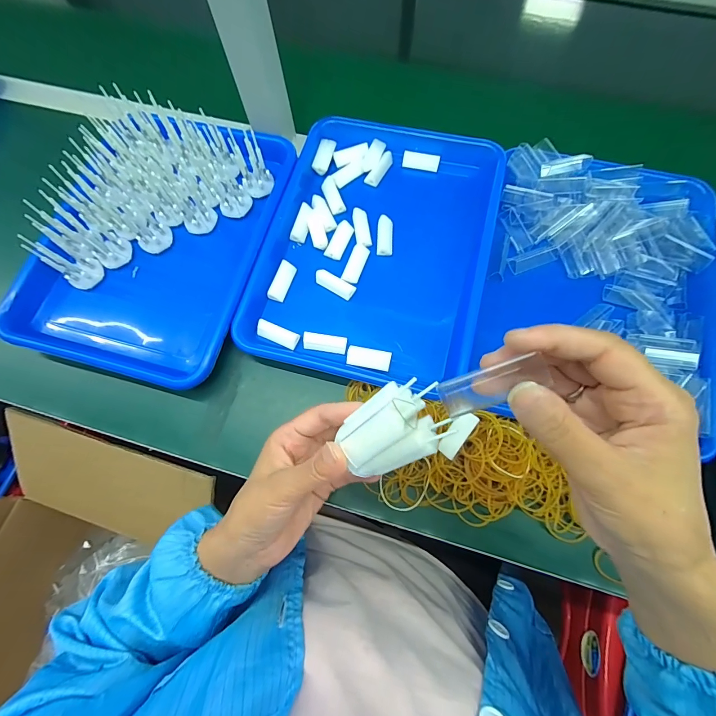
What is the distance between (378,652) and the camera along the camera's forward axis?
0.244 m

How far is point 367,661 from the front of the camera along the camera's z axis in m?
0.235

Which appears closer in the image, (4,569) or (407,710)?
(407,710)

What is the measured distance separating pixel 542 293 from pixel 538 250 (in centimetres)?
5.0

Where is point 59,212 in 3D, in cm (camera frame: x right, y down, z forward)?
(-32.0, -15.5, 38.1)

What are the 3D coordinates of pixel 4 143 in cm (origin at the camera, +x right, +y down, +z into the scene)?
(-53.6, -32.5, 53.8)

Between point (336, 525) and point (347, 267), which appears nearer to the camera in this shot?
point (347, 267)

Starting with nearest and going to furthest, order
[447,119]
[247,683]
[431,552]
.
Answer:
[247,683]
[431,552]
[447,119]

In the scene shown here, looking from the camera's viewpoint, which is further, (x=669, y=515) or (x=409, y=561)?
(x=409, y=561)

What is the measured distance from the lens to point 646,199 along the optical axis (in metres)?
0.400

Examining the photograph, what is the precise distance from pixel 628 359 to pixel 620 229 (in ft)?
1.064

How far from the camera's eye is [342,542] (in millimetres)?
415

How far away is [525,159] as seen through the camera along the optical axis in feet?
1.394

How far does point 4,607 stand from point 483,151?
3.226 feet

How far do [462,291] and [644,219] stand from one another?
21.5cm

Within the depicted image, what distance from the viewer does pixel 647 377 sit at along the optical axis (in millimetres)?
158

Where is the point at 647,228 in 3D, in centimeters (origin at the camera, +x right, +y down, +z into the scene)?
(32.1, -14.4, 39.5)

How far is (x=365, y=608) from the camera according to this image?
0.286 metres

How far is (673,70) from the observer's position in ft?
5.363

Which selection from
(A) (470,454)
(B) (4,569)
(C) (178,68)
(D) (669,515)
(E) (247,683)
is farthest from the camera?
(C) (178,68)

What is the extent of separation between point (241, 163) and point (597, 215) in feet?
1.345

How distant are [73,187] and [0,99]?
0.307m

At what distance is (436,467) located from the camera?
0.339 meters
